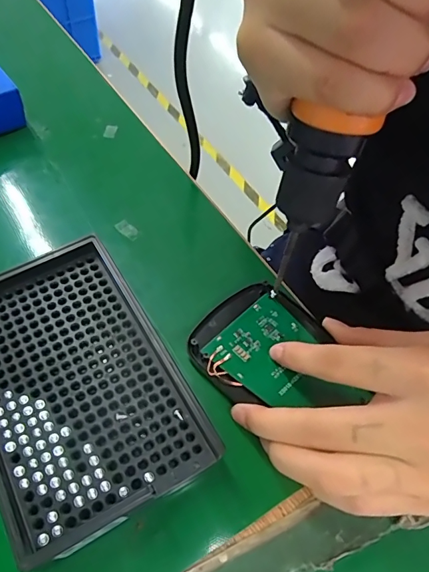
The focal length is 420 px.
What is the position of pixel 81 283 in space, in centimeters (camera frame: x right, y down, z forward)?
(-7.4, -0.1, 22.2)

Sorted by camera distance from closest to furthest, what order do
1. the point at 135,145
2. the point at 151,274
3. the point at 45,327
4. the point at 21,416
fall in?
the point at 21,416 → the point at 45,327 → the point at 151,274 → the point at 135,145

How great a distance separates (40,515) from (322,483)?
0.375ft

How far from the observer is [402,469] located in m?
0.156

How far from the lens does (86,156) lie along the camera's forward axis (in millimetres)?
304

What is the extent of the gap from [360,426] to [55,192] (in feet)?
0.772

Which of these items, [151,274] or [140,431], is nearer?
[140,431]

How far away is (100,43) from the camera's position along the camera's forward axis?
5.536 ft

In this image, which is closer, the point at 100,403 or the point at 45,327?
the point at 100,403

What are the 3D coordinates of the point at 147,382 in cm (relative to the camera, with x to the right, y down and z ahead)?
(-3.2, 4.6, 19.3)

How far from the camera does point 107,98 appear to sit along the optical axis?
1.107 feet

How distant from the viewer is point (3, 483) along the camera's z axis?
159mm

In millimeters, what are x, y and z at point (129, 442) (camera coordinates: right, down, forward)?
(-38, 70, 177)

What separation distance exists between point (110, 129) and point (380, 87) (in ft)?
0.732

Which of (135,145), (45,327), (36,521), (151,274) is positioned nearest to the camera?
(36,521)

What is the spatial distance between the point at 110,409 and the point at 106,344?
1.33 inches

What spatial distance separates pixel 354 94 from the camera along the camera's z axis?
0.144 meters

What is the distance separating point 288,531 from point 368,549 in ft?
0.106

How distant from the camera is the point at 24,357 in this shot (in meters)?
0.197

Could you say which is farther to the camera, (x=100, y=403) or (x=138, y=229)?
(x=138, y=229)

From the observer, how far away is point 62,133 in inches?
12.43

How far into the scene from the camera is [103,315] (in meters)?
0.212
